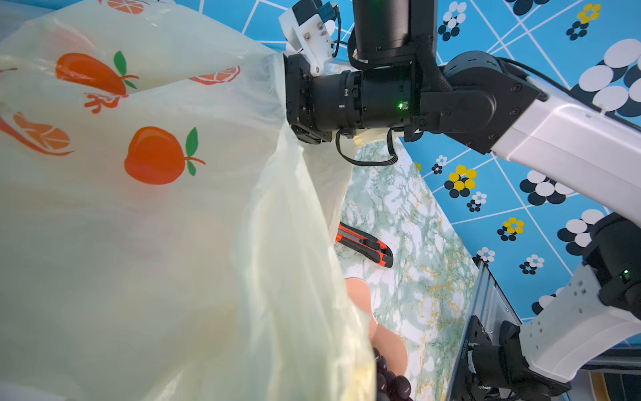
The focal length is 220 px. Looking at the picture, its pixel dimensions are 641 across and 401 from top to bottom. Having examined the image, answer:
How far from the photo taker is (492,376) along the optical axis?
0.416 metres

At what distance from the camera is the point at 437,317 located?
18.32 inches

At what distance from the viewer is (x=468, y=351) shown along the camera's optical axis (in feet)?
1.527

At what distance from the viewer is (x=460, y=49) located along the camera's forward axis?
1.963 ft

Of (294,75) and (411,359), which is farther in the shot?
(411,359)

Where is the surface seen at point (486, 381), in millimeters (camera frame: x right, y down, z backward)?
(287, 345, -423)

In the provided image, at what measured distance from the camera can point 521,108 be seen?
178 mm

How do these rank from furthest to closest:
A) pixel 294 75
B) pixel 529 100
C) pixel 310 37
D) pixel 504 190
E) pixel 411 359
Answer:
pixel 504 190 → pixel 411 359 → pixel 310 37 → pixel 294 75 → pixel 529 100

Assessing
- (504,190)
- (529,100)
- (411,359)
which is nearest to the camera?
(529,100)

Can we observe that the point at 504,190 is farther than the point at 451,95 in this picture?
Yes

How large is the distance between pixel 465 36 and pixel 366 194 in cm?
47.4

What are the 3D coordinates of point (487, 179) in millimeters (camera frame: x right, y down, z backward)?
(436, -17, -640)

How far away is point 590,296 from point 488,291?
0.410 m

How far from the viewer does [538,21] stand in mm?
496

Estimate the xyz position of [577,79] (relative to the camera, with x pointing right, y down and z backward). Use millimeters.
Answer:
(527, -215, -484)

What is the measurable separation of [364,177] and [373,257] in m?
0.176

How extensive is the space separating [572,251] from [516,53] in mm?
483

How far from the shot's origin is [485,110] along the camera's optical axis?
0.180 m

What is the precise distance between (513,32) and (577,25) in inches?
4.24

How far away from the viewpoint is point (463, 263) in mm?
627

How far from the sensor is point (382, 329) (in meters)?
0.301

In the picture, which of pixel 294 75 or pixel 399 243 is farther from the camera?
pixel 399 243

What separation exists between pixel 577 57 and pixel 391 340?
2.142 ft
